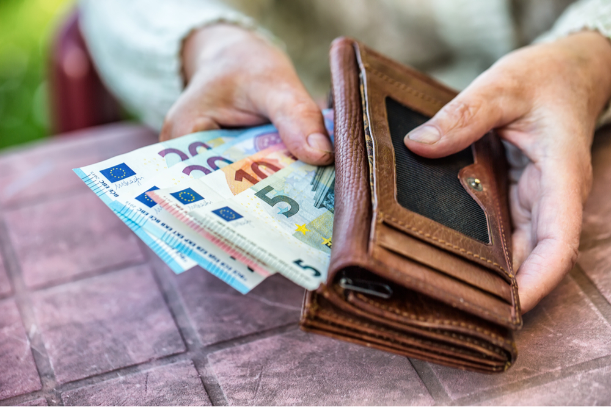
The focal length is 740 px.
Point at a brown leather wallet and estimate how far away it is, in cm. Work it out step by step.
Pixel: (413, 228)
Endpoints: (359, 43), (450, 365)
Size in pixels = sqrt((450 - 359)**2 + (365 - 43)**2) = 335 px
Physical size ~ 17.0 cm
Distance from the camera = focal length * physical size / size in pixels = 740 * 17.0 / 335 = 37.6 cm
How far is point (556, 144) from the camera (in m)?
0.453
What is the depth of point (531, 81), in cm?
46.6
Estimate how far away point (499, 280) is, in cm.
37.9
